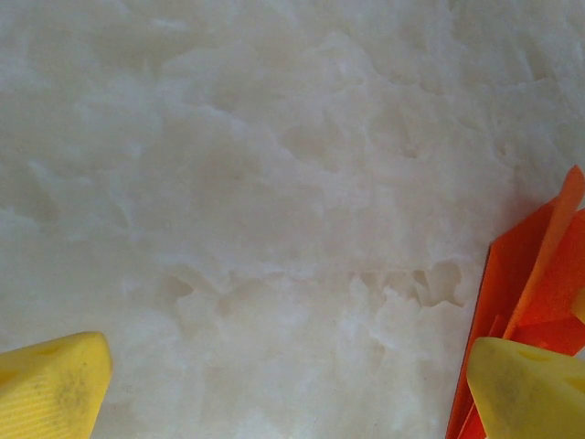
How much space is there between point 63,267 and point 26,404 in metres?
0.070

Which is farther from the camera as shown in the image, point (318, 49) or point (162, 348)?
point (318, 49)

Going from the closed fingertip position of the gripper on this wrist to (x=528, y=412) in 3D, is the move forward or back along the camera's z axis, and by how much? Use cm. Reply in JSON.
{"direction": "back", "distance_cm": 2.2}

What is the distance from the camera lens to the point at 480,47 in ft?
0.794

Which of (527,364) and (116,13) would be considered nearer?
(527,364)

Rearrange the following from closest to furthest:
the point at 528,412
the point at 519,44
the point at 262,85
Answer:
the point at 528,412, the point at 262,85, the point at 519,44

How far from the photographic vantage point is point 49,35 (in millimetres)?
129

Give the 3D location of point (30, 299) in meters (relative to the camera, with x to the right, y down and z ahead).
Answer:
(-0.087, 0.026, 0.121)

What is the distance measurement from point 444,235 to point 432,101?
0.082m

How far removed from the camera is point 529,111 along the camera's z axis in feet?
0.865

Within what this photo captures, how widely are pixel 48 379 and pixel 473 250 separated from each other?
22.7cm

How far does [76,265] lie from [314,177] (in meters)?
0.108

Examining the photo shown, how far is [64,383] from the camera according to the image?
0.251ft

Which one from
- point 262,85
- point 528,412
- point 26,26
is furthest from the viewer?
point 262,85

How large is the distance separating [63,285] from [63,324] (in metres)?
0.013

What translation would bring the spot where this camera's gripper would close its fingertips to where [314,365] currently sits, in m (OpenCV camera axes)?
(0.013, 0.033, 0.075)

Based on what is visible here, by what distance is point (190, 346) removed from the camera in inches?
5.68

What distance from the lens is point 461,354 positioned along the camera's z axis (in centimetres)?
21.4

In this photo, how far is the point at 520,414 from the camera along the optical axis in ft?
0.244

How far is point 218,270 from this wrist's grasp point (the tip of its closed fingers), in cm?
6.6

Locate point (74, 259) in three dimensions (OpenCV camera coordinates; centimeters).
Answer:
(-7.6, 1.3, 12.8)

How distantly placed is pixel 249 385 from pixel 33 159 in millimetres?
121

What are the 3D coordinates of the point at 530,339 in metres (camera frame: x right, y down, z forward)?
(0.150, 0.072, 0.218)

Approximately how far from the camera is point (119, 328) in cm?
13.3

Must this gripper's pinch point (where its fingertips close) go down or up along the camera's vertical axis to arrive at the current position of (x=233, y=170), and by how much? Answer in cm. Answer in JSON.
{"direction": "up", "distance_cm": 5.7}

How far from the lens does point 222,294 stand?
0.497 feet

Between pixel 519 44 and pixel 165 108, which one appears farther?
pixel 519 44
